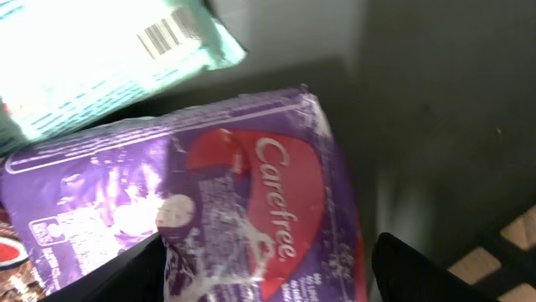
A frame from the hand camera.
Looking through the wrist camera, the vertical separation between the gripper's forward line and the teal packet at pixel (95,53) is 6.1 centimetres up.
